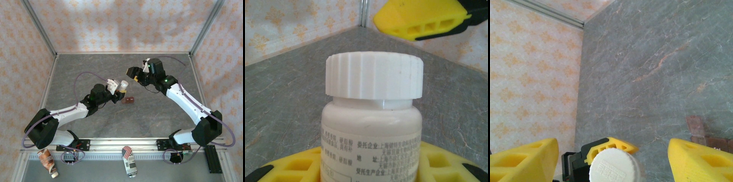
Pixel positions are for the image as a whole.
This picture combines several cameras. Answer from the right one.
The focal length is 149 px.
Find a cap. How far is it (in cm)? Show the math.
Pixel: (615, 166)
Endpoints: (591, 164), (638, 164)
Span in pixels = 638 - 591 = 47 px
Physical span ~ 4.3 cm
Depth = focal length * physical span / span in pixels = 149 * 4.3 / 47 = 13.6 cm
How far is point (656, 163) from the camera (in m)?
0.345
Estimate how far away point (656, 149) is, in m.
0.349
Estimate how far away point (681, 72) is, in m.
0.322
